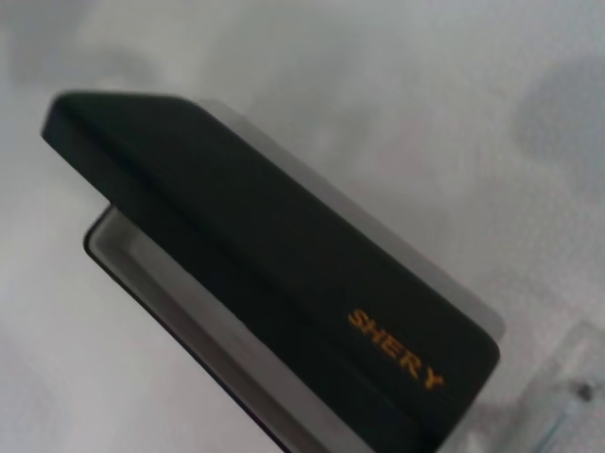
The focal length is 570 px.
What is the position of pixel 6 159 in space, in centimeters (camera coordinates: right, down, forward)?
(-16.1, -3.7, 30.8)

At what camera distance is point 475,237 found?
8.88 inches

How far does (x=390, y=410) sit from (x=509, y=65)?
15.0 centimetres

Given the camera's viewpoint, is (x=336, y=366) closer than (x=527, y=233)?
Yes

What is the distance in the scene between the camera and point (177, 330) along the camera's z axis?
0.837ft

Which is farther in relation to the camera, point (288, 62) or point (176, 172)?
point (288, 62)

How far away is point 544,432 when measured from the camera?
203 mm

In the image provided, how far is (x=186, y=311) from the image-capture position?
0.256 metres

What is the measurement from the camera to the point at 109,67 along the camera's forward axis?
30.1cm

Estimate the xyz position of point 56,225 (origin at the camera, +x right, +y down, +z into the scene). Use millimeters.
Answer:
(-127, -2, 290)

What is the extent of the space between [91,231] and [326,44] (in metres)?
0.143

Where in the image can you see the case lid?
[285,284]

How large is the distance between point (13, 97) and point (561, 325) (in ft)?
0.962

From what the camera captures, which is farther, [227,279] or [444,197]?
[444,197]

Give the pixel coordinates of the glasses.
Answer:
(569,391)

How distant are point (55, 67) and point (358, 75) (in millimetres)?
170

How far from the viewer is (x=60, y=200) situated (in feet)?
0.959

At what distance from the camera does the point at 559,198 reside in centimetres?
21.5

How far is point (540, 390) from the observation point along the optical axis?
206 mm
